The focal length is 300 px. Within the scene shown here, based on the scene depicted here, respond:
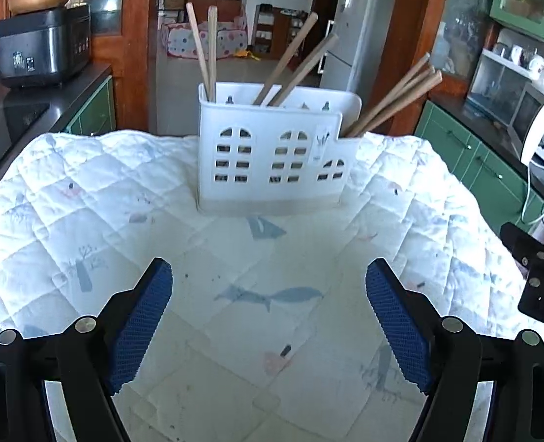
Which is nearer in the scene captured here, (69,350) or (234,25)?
(69,350)

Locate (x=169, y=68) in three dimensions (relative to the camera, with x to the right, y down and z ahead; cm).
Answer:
(-119.1, -172.8, 303.1)

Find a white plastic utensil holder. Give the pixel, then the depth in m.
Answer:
(273, 155), 0.320 m

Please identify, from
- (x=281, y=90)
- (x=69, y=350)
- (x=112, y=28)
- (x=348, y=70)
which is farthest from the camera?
(x=348, y=70)

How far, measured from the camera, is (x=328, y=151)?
1.107ft

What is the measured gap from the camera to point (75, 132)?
2.014 feet

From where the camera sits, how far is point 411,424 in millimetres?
203

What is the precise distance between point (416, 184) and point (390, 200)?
0.08m

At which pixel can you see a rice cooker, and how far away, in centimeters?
(42,44), 52.7 centimeters

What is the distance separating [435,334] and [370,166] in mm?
457

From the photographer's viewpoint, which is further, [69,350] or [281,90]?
[281,90]

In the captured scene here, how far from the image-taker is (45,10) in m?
0.49

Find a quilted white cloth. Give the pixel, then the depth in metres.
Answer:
[217,307], 0.273 metres

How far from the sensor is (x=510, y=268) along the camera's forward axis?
1.167ft

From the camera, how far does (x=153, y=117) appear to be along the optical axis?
1.16 metres

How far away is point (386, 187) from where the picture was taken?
0.46 meters

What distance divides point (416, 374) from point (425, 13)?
1.37 meters

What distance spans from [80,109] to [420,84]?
758 millimetres

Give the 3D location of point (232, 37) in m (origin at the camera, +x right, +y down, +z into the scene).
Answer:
(-0.530, -2.420, 3.478)

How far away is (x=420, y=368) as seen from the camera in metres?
0.07
